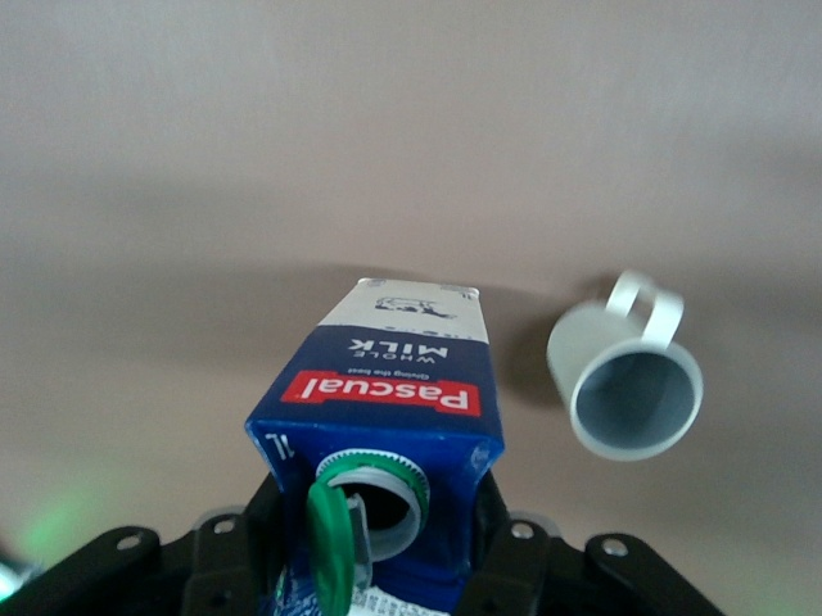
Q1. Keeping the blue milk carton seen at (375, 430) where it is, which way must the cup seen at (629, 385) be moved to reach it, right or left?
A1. Left.

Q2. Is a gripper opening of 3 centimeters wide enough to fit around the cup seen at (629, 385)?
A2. No.

